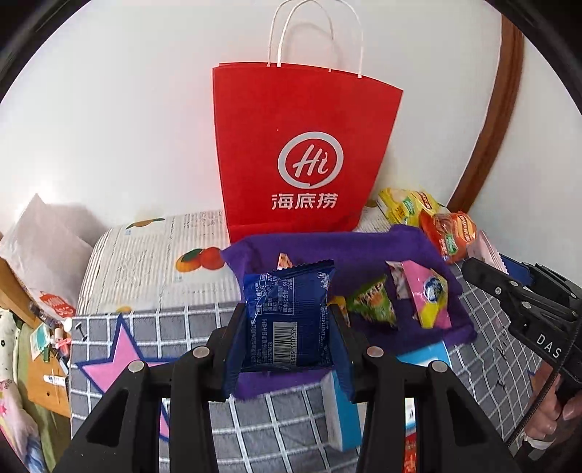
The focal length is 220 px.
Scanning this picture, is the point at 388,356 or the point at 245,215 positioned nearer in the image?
the point at 388,356

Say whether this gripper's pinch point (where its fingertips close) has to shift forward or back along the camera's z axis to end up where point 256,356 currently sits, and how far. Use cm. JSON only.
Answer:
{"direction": "back", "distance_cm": 3.3}

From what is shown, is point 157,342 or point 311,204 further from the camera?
point 311,204

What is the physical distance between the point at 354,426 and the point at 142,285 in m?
0.33

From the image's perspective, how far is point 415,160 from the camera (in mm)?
435

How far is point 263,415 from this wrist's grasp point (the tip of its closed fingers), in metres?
0.16

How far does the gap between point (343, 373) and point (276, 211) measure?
0.873 feet

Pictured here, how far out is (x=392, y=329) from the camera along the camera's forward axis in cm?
27.7

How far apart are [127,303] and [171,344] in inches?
3.96

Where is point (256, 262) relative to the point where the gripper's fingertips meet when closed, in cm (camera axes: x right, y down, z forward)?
(-4.2, -2.1, 17.9)

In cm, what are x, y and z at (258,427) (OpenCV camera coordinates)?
(-3.1, 19.2, 18.9)

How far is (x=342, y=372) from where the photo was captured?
7.4cm

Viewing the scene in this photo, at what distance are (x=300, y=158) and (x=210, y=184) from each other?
19.8cm

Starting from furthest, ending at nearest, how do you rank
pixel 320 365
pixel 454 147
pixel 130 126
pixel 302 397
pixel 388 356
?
pixel 454 147, pixel 130 126, pixel 302 397, pixel 320 365, pixel 388 356

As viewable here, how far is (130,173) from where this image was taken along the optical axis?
0.998ft

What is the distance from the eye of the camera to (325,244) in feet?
1.13

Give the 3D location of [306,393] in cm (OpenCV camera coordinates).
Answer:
(2.2, 16.2, 22.0)

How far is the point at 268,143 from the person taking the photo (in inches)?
8.96

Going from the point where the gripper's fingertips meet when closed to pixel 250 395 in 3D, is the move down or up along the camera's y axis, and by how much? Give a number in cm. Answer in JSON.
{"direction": "down", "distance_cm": 12.4}

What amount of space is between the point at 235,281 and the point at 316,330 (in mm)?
232

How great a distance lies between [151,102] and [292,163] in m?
0.24

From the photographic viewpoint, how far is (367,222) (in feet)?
1.42

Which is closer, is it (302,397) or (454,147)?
(302,397)

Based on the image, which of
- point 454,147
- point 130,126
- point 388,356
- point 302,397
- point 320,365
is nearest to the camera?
point 388,356

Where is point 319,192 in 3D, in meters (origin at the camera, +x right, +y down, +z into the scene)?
(0.045, -0.083, 0.298)

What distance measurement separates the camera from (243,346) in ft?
0.31

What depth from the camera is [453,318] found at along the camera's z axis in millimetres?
272
